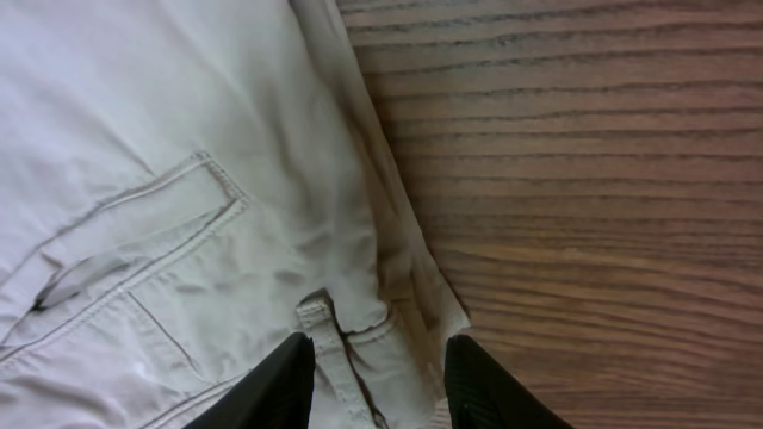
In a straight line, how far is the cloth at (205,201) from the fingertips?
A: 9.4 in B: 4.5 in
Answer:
B: 4.5 in
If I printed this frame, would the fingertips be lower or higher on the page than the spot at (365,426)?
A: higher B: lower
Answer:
A: higher
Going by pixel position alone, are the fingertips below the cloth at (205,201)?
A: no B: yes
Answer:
B: yes
